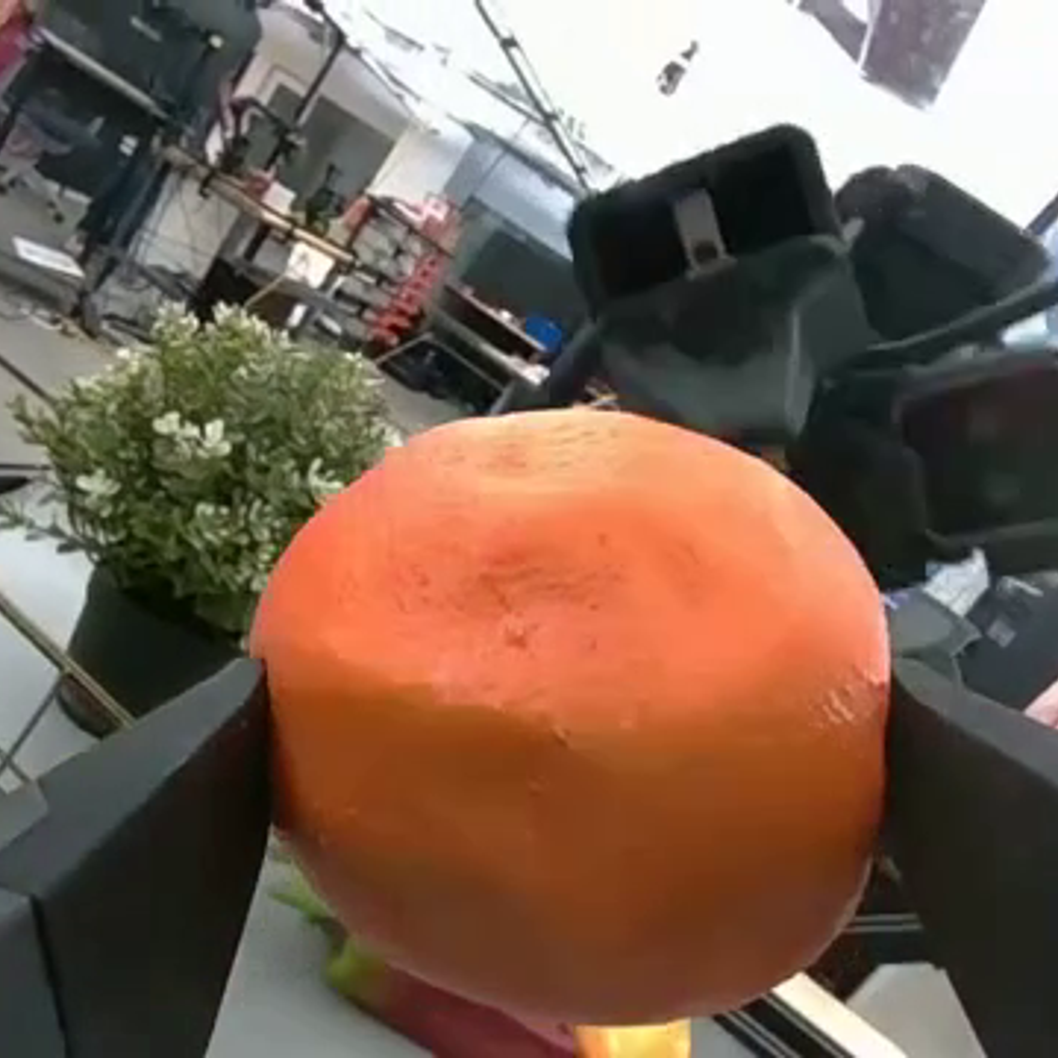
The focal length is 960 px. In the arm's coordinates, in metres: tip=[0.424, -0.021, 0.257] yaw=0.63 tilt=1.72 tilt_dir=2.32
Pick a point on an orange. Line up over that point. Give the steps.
Orange: at (568, 683)
Going straight down, the gripper lands: below the picture
Error right in the picture ≈ -0.008 m
Error up in the picture ≈ -0.024 m (as if seen from straight overhead; perspective puts the point's pixel above the landing spot)
Picture right, in the arm's axes = (cos(yaw), sin(yaw)) = (cos(0.63), sin(0.63)) = (0.808, 0.589)
Picture up, in the arm's axes = (-sin(yaw), cos(yaw)) = (-0.589, 0.808)
Move = error right × picture right + error up × picture up = -0.008 × (0.808, 0.589) + (-0.024) × (-0.589, 0.808) = (0.008, -0.024) m
Goal = tip + move = (0.424, -0.021) + (0.008, -0.024) = (0.432, -0.045) m
Distance to move = √(0.008² + (-0.024)²) = 0.025 m
Lined up before the move (within 0.02 m)? 0.025 ≥ 0.02, so no
